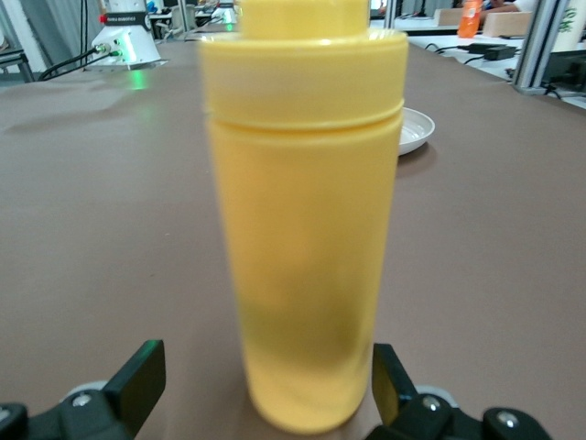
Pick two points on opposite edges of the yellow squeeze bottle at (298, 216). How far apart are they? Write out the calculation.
Real size ≈ 5.2 cm
Edge pixels: (222, 216), (387, 216)
Size in pixels = 387 - 222 = 165 px
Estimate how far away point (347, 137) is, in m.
0.086
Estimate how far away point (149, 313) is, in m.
0.230
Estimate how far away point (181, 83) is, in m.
0.841
